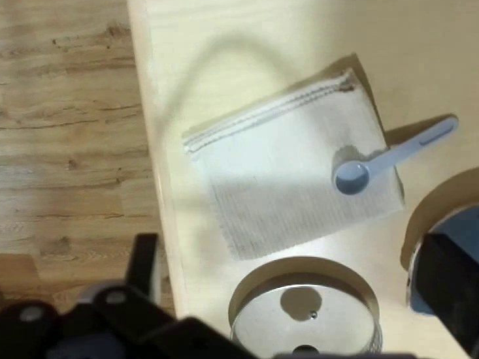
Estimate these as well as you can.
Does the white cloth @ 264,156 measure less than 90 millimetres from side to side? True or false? False.
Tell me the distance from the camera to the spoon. 548 millimetres, roughly.
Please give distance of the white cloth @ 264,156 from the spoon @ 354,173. Just about 104 millimetres.
